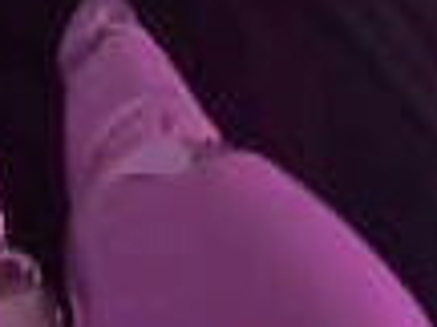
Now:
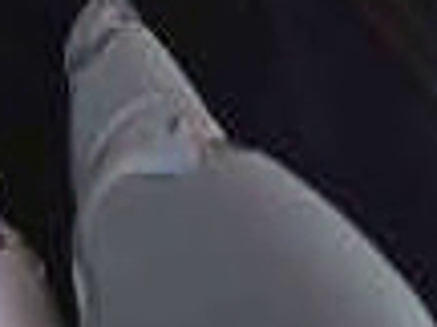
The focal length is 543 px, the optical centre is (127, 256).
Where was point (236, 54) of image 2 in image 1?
[201, 49]
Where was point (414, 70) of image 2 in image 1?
[384, 66]
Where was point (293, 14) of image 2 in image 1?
[260, 9]
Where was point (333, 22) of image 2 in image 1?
[301, 17]
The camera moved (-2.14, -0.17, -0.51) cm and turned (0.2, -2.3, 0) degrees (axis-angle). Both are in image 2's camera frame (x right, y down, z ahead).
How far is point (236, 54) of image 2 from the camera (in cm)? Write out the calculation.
Match in image 1: (201, 49)
Lens distortion: too large to triangulate
Depth ≈ 77.0 cm
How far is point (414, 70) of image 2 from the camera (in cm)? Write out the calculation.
Match in image 1: (384, 66)
Lens distortion: too large to triangulate
Depth ≈ 94.2 cm
